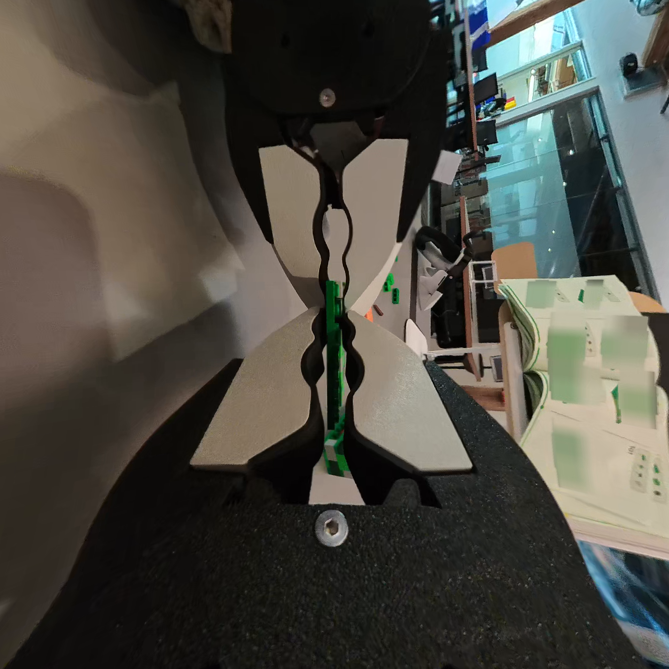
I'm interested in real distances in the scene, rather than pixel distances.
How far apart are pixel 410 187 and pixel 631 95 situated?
6.321 meters

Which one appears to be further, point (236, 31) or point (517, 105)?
point (517, 105)

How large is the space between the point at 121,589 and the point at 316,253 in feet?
0.409

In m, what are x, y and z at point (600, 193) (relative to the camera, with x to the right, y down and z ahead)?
(3.537, -1.881, 3.736)

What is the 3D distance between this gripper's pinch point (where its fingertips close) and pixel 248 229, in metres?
0.094

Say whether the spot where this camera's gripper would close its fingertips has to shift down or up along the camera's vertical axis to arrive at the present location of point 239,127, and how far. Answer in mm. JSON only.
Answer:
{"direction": "up", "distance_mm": 78}

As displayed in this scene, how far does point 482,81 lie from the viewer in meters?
3.491

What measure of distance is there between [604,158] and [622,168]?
1.151 ft

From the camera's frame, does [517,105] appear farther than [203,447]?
Yes

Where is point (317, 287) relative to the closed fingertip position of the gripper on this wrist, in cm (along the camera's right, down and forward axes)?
(-0.9, -1.4, 0.1)

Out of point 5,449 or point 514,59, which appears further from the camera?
point 514,59

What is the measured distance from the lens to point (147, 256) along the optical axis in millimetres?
131

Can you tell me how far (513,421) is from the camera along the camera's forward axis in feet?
1.374

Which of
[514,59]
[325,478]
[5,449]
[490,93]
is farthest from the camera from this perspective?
[514,59]

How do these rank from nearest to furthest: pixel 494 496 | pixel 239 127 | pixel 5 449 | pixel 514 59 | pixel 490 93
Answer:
pixel 494 496 → pixel 5 449 → pixel 239 127 → pixel 490 93 → pixel 514 59

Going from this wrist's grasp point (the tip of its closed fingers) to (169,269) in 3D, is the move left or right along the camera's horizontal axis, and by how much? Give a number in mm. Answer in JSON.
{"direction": "left", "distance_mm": 82}

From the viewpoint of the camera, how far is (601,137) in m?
3.935

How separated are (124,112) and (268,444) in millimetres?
159

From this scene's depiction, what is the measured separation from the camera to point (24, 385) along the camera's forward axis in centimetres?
9.4

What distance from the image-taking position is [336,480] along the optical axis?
0.263 m

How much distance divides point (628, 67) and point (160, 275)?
257.83 inches

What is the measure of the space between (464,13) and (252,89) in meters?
4.170

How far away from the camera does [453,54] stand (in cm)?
270.2

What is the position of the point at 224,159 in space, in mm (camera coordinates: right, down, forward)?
(-68, -108, 173)

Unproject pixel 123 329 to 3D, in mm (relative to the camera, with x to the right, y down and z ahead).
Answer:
(-90, -2, 120)

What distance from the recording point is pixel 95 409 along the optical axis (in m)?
0.110

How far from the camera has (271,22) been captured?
0.101 m
